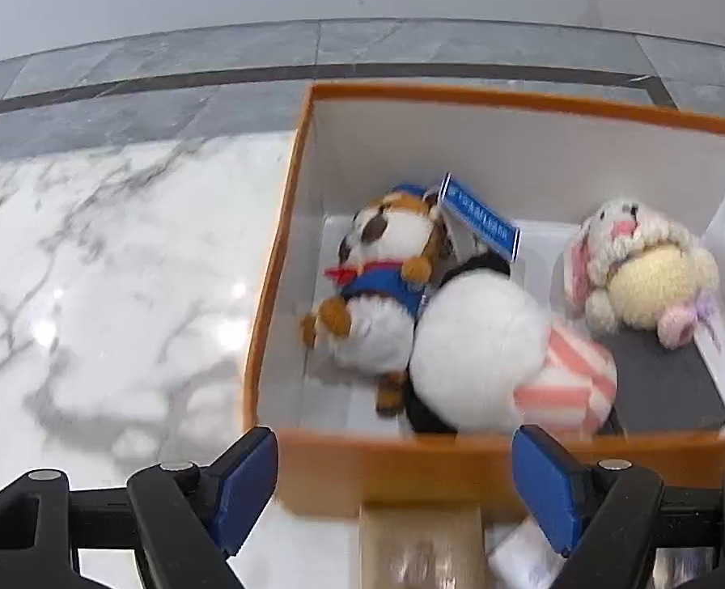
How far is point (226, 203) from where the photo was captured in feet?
1.391

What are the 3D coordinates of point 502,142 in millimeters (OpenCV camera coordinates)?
(81, -90, 343)

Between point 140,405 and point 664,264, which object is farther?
point 140,405

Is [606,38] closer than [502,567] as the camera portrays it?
No

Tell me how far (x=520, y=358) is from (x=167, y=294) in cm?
22.7

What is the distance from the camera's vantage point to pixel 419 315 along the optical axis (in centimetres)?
31.6

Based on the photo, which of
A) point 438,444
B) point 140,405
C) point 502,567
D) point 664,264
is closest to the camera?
point 438,444

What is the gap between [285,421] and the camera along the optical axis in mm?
281

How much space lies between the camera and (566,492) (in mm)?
99

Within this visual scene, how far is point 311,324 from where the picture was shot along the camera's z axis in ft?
1.021

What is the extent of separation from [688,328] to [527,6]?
119.7cm

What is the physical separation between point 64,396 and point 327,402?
16.4 cm

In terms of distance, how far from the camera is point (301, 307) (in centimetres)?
30.8

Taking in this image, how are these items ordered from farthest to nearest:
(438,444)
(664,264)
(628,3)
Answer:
1. (628,3)
2. (664,264)
3. (438,444)

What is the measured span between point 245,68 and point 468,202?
0.993m

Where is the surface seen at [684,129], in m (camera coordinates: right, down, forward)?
(0.192, -0.101, 0.320)

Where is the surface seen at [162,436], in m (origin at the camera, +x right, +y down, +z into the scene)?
(-0.113, 0.079, 0.323)

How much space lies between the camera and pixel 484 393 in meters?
0.279

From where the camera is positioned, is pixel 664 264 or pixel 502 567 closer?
pixel 502 567

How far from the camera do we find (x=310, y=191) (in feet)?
1.104

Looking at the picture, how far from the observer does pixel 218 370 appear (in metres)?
0.346

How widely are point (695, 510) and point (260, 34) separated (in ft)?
4.487

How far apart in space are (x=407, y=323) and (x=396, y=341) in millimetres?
12
